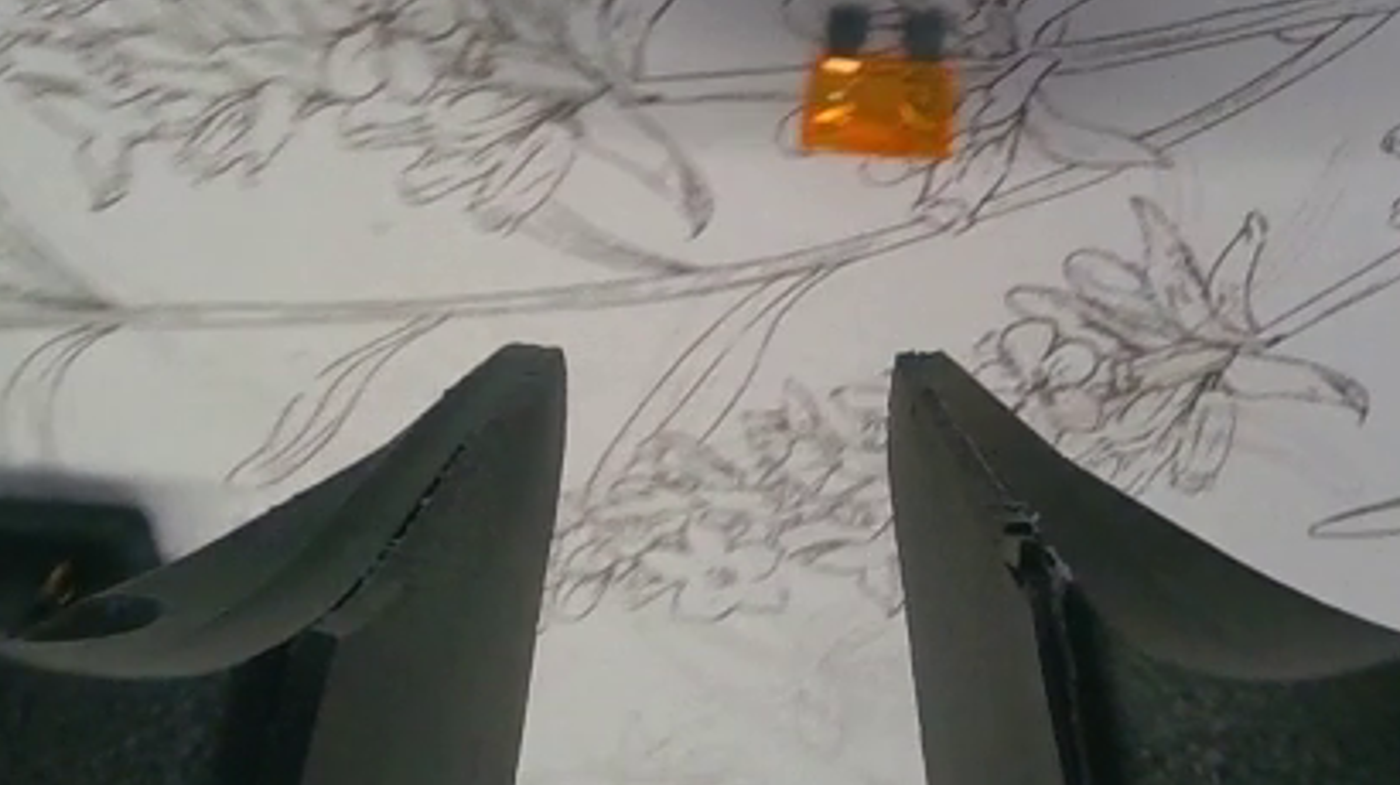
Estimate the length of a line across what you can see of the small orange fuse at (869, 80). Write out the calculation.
Real size ≈ 1.8 cm
Edges: (809, 76), (956, 87)
Size in the image = sqrt((956 - 809)^2 + (87 - 76)^2) = 147 px
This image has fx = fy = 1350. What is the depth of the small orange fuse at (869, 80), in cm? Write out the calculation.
Distance from the camera = focal length * real size / size in the image = 1350 * 1.8 / 147 = 16.5 cm
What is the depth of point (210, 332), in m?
0.19
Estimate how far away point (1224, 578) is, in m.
0.09
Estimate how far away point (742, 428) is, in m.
0.19
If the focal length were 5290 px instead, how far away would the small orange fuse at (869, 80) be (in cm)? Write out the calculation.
Distance from the camera = focal length * real size / size in the image = 5290 * 1.8 / 147 = 64.8 cm
